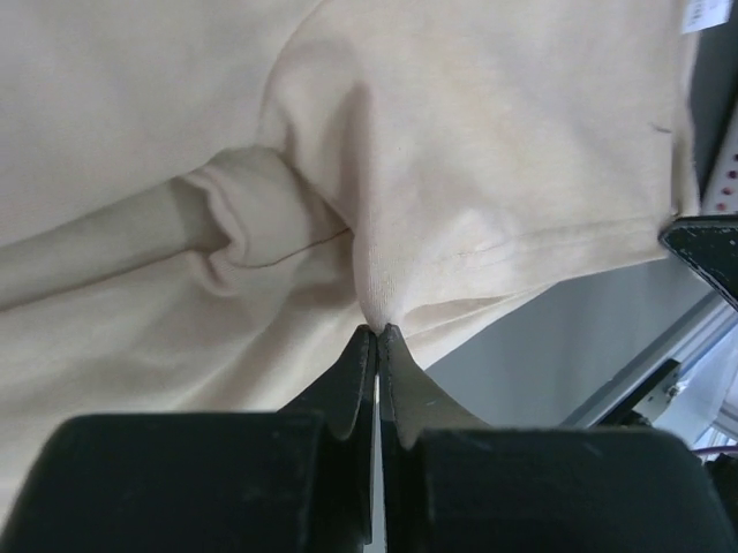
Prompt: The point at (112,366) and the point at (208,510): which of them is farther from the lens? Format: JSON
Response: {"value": "point at (112,366)"}

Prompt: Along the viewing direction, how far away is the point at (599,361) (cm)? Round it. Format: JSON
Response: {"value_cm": 34}

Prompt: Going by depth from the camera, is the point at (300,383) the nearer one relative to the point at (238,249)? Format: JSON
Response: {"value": false}

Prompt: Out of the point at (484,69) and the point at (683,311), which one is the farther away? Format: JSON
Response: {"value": "point at (683,311)"}

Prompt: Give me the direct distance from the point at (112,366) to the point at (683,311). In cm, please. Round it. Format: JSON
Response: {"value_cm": 44}

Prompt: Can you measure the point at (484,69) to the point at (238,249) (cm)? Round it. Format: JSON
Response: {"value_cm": 10}

